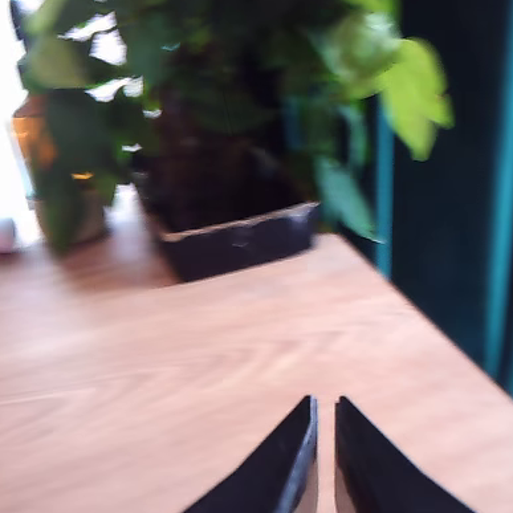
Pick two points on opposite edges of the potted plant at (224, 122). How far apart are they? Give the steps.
Real size ≈ 26.0 cm
Edges: (47, 122), (451, 122)
Size in the image = 451 - 47 = 404 px
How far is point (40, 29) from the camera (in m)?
0.389
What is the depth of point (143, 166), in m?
0.488
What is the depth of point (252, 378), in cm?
35.3
